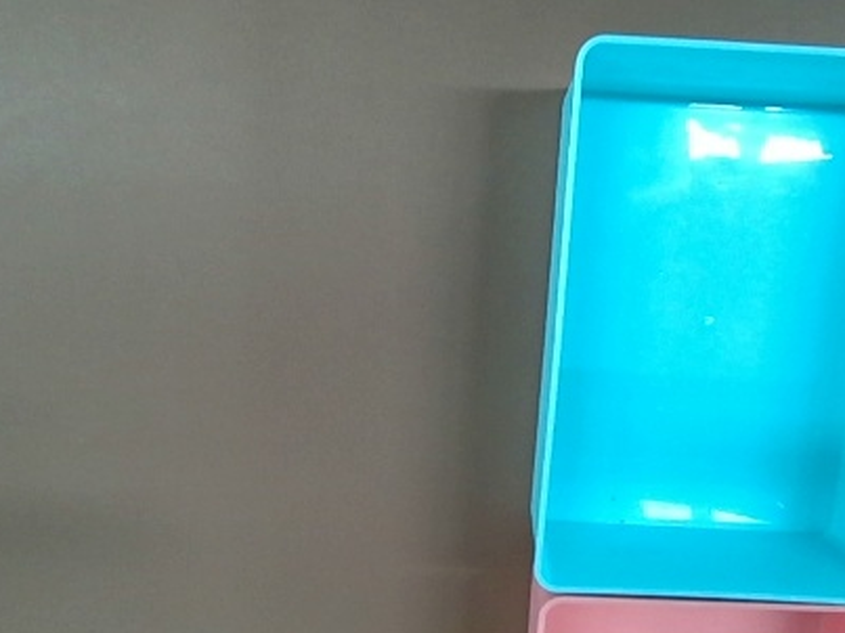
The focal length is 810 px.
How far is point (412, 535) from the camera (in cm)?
59.4
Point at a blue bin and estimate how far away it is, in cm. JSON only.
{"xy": [778, 210], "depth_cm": 54.9}
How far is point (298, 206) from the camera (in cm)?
54.8
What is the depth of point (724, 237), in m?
0.552
